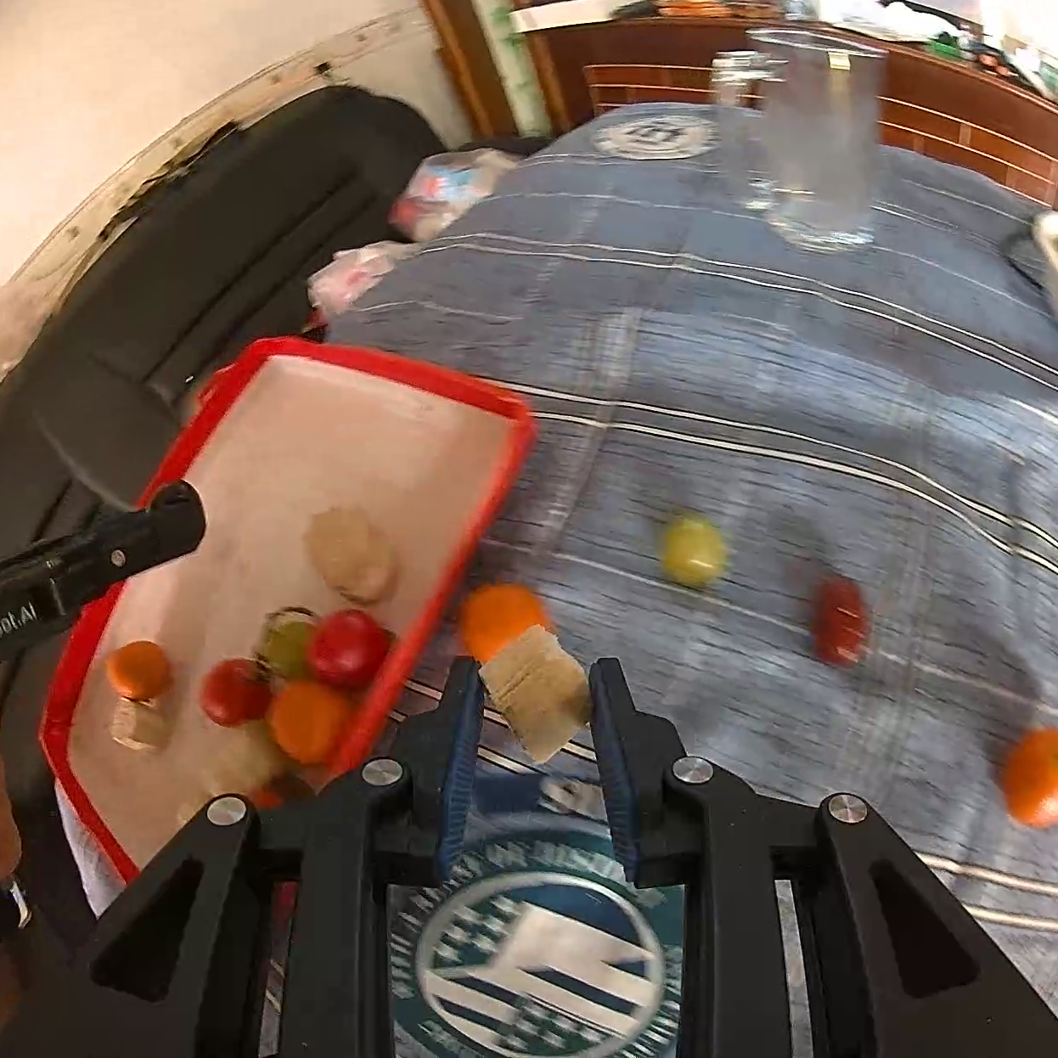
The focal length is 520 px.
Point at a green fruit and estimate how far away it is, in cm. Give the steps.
Position in the image: (695, 546)
Edge pixels: (694, 514), (694, 586)
Span in the image = 586 - 514 = 72 px
Real span ≈ 2.6 cm
Depth = focal length · real span / span in the image = 520 · 2.6 / 72 = 18.8 cm
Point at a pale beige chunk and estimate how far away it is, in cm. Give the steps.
Position in the image: (539, 688)
Edge pixels: (505, 648), (574, 734)
Span in the image = √((574 - 505)² + (734 - 648)²) = 110 px
Real span ≈ 2.5 cm
Depth = focal length · real span / span in the image = 520 · 2.5 / 110 = 11.8 cm
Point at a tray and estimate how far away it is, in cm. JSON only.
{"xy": [303, 427], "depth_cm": 27.7}
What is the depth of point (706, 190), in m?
0.33
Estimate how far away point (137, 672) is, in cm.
20.3
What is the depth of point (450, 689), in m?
0.11
